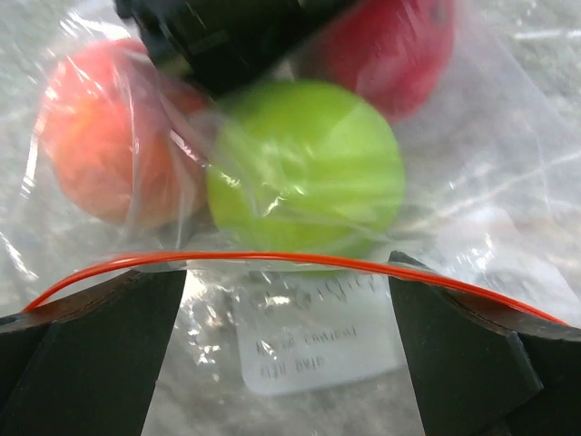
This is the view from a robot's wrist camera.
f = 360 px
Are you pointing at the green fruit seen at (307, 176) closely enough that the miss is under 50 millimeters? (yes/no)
Yes
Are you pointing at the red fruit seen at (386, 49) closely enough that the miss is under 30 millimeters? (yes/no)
No
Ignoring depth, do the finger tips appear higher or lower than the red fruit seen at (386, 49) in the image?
Lower
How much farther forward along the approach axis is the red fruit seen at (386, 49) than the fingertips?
6.4 centimeters
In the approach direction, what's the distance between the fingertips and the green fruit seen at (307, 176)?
2.0 centimeters
